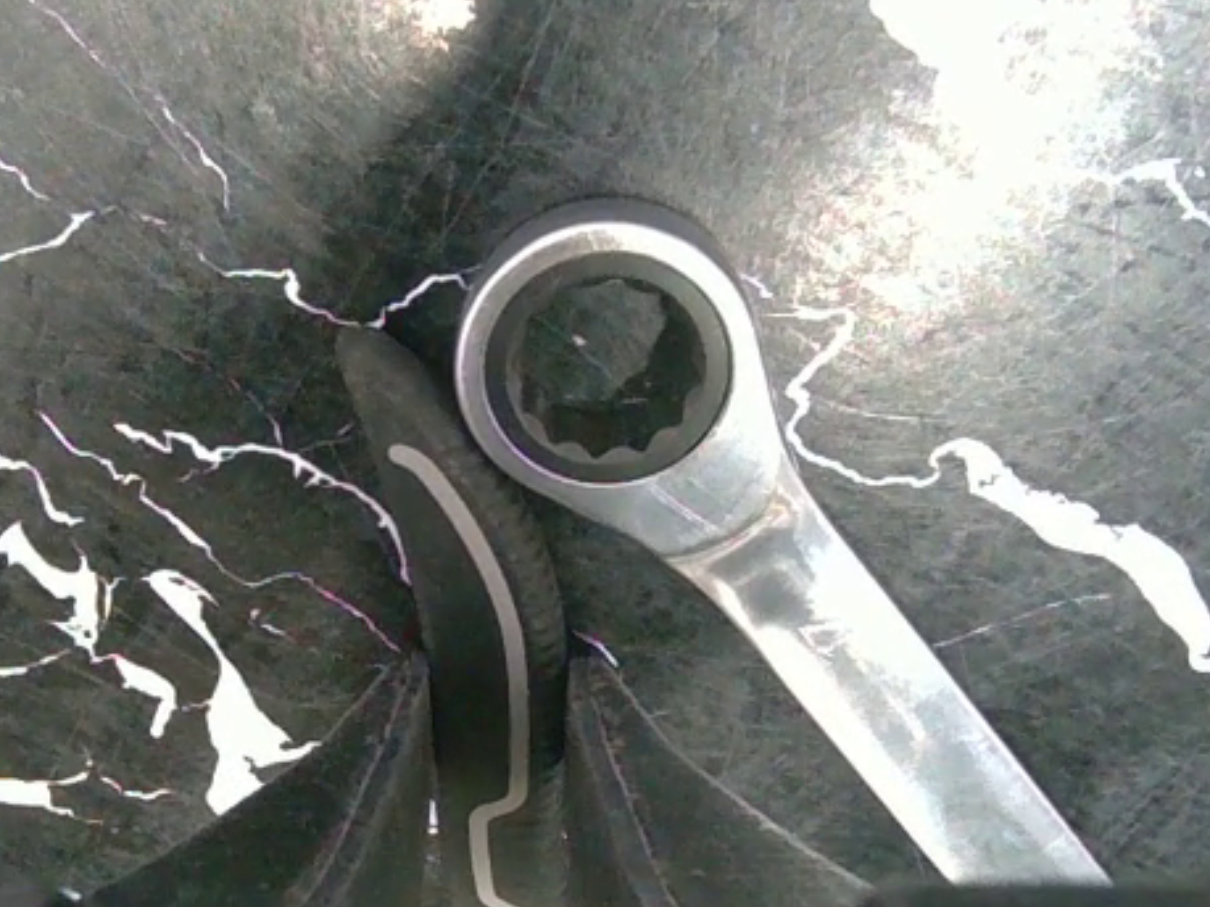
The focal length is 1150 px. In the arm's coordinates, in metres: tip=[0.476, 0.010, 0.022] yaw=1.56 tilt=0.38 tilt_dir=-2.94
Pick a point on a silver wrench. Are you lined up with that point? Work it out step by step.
Silver wrench: pixel (699, 489)
Going straight down, the gripper lands at: (450, 674)
Gap right in the image ≈ 0.030 m
Gap up in the image ≈ 0.029 m
Image right, in the arm's axes = (cos(yaw), sin(yaw)) = (cos(1.56), sin(1.56)) = (0.011, 1.000)
Image up, in the arm's axes = (-sin(yaw), cos(yaw)) = (-1.000, 0.011)
Move = gap right × image right + gap up × image up = 0.030 × (0.011, 1.000) + 0.029 × (-1.000, 0.011) = (-0.029, 0.030) m
Goal = tip + move = (0.476, 0.010) + (-0.029, 0.030) = (0.447, 0.040) m
Length of the move = √((-0.029)² + 0.030²) = 0.042 m
Lined up (within 0.02 m)? 0.042 ≥ 0.02, so no
